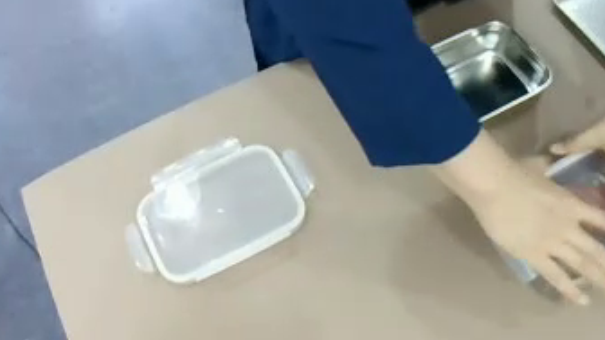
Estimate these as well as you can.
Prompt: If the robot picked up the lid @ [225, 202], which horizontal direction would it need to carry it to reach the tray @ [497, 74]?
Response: right

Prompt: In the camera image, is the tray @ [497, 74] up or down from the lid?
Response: up

